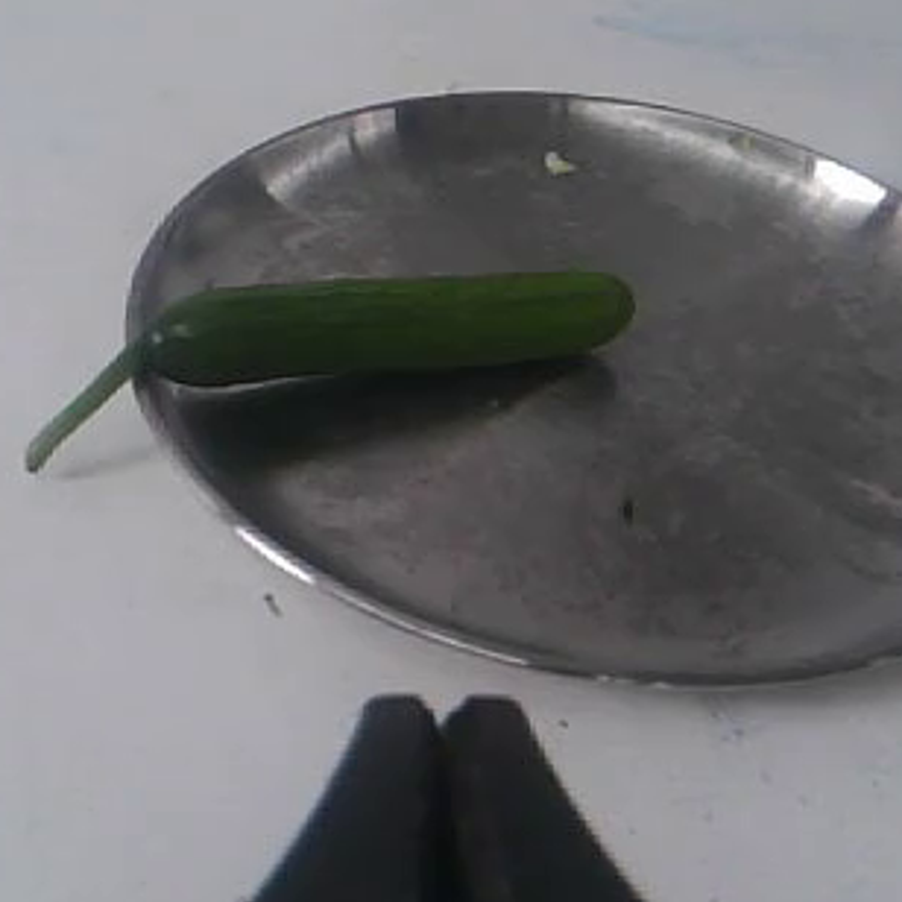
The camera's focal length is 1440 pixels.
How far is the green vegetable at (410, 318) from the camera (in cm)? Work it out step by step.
Real size ≈ 13.7 cm
Edges: (87, 388), (614, 275)
Size in the image = sqrt((614 - 87)^2 + (388 - 275)^2) = 539 px
Depth = focal length * real size / size in the image = 1440 * 13.7 / 539 = 36.6 cm
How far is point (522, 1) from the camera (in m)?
0.605
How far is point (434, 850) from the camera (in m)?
0.092
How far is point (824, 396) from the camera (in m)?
0.374
